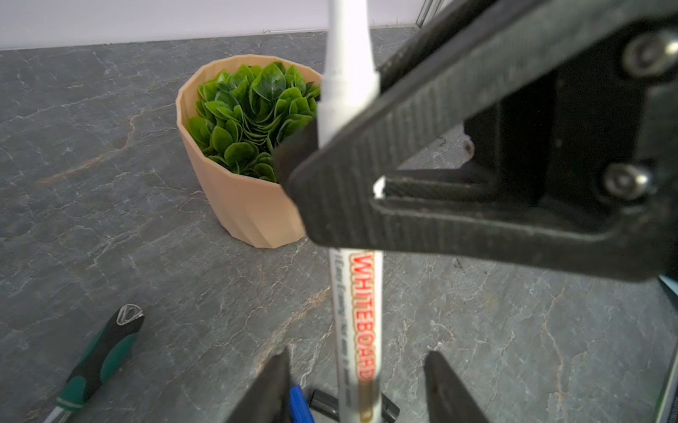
Between the potted green plant at (247, 147) and point (629, 32), which is nearer the lens?
Answer: Closer: point (629, 32)
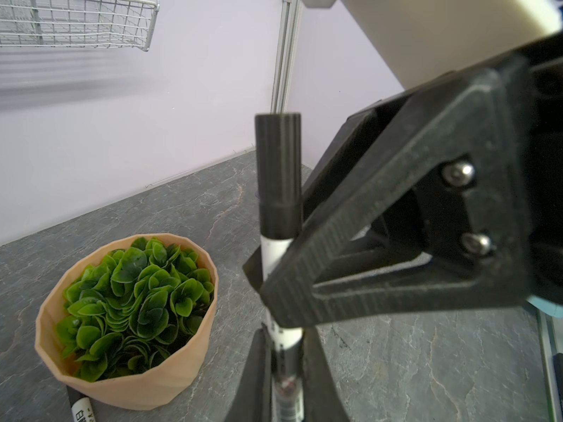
Between the pot at (129, 390) and the pen at (276, 251), which is nearer the lens?
Answer: Closer: the pen
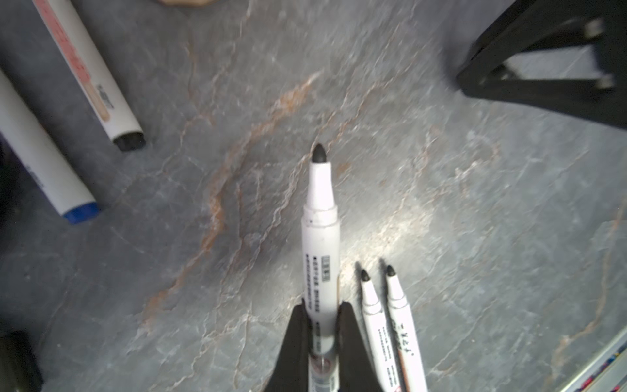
Between the pen at (320, 237) and point (162, 150), which is nearer the lens?
Answer: Closer: the pen at (320, 237)
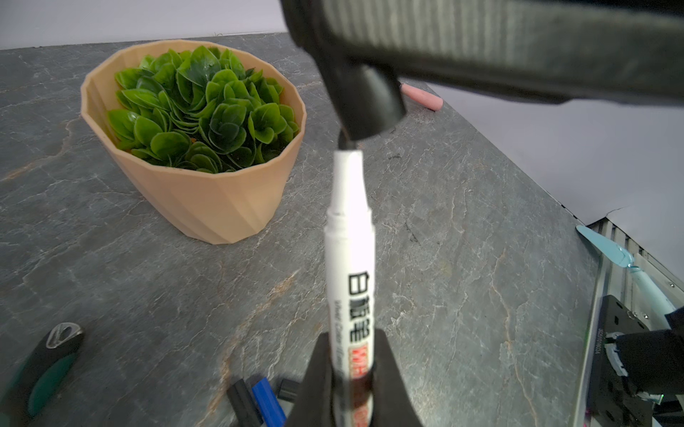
Between point (166, 199) and point (508, 300), which is nearer the lens?
Answer: Closer: point (166, 199)
